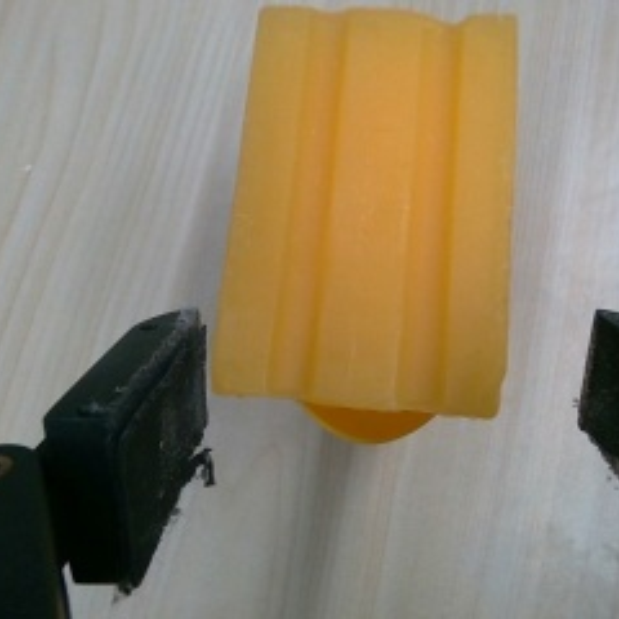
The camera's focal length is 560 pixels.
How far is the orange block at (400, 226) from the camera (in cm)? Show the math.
Physical size ≈ 6.7 cm
Edge pixels: (233, 216), (511, 234)
Size in the image = √((511 − 233)² + (234 − 216)²) = 279 px
Distance from the camera = focal length × physical size / size in the image = 560 × 6.7 / 279 = 13.4 cm
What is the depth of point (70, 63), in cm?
25.0
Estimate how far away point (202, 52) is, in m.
0.25
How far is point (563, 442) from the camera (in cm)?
20.7
